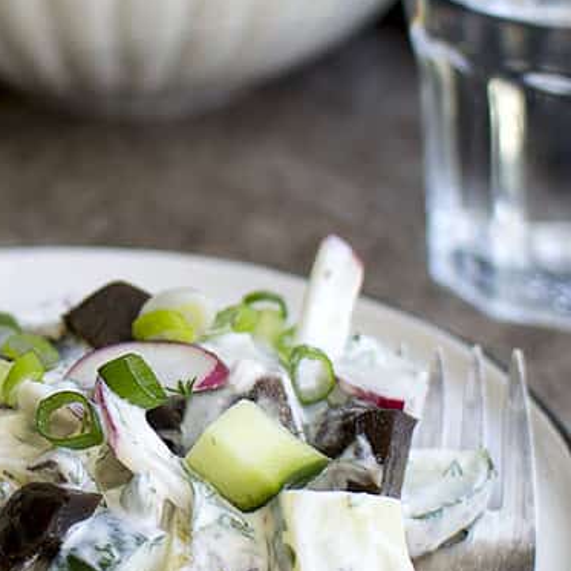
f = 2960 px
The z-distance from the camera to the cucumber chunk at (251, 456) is 54.3 centimetres.
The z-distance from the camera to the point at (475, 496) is 55.8 centimetres.
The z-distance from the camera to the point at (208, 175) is 76.9 centimetres.
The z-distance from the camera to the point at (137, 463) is 54.2 centimetres.
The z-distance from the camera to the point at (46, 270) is 66.3 centimetres.
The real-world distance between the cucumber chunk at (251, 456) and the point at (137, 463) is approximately 2.1 centimetres.
